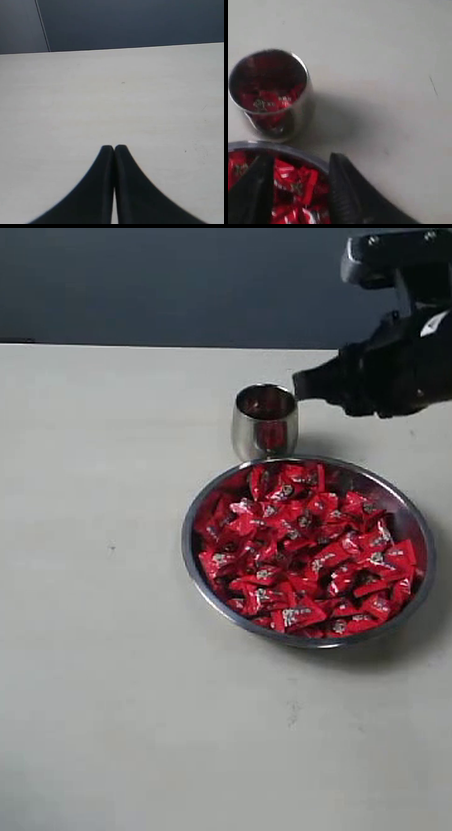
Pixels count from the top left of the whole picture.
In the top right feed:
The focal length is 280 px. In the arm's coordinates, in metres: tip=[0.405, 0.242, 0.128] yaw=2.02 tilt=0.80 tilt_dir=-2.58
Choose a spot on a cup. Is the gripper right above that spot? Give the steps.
Cup: pixel (293, 120)
Where the gripper would land: (316, 203)
Error right in the image ≈ -0.017 m
Error up in the image ≈ 0.063 m
Image right, in the arm's axes = (cos(yaw), sin(yaw)) = (cos(2.02), sin(2.02)) = (-0.434, 0.901)
Image up, in the arm's axes = (-sin(yaw), cos(yaw)) = (-0.901, -0.434)
Move = error right · image right + error up · image up = -0.017 · (-0.434, 0.901) + 0.063 · (-0.901, -0.434) = (-0.049, -0.043) m
Goal = tip + move = (0.405, 0.242) + (-0.049, -0.043) = (0.356, 0.199) m
Distance to move = √((-0.049)² + (-0.043)²) = 0.065 m
Lined up (within 0.02 m)? 0.065 ≥ 0.02, so no
